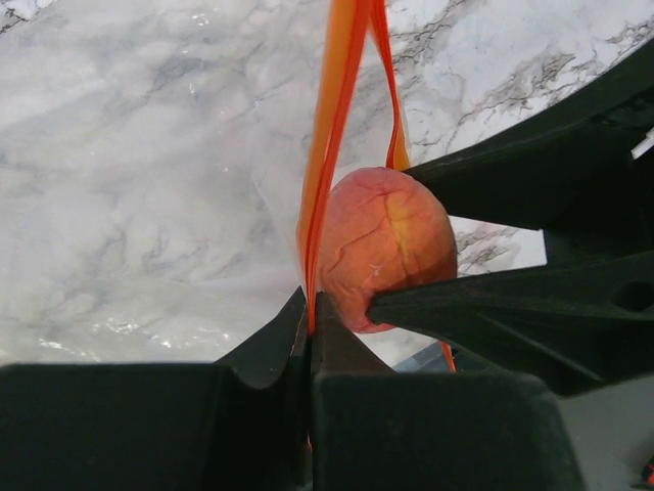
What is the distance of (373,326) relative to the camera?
15.3cm

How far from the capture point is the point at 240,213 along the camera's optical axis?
29.8 centimetres

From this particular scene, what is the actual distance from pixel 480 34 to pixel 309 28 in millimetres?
148

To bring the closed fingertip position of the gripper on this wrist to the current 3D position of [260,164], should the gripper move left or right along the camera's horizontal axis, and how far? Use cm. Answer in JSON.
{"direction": "left", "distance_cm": 4.5}

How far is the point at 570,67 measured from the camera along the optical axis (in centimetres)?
36.6

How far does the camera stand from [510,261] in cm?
40.9

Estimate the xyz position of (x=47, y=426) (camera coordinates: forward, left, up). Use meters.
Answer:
(0.030, 0.021, -0.013)

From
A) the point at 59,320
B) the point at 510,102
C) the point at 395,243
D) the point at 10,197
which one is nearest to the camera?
the point at 395,243

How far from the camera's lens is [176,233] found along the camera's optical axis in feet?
0.936

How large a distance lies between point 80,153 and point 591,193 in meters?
0.282

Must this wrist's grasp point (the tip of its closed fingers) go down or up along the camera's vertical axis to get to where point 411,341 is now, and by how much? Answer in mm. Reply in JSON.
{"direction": "down", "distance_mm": 70}

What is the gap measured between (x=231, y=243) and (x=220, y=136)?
7.8cm

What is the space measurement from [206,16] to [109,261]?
0.175 meters

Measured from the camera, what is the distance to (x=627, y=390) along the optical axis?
55.3 cm

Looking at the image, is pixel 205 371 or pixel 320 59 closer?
pixel 205 371

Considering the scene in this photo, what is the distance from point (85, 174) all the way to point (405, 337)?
11.70 inches

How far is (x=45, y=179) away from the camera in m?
0.248

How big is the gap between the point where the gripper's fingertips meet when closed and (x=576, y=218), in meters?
0.116

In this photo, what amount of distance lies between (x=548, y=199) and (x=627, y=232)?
0.115 feet

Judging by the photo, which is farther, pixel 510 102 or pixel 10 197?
pixel 510 102

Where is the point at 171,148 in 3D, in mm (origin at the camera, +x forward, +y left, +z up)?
(269, 107, 68)

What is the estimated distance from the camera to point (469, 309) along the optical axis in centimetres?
12.8

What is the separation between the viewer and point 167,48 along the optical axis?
25.1cm

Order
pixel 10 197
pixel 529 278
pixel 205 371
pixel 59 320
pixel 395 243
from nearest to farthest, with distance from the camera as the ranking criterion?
pixel 205 371
pixel 529 278
pixel 395 243
pixel 10 197
pixel 59 320

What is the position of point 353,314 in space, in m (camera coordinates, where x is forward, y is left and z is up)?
(0.149, -0.009, -0.024)

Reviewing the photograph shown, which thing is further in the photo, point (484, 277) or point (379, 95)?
point (379, 95)

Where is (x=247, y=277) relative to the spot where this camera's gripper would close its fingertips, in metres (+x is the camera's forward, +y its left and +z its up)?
(0.165, 0.058, -0.003)
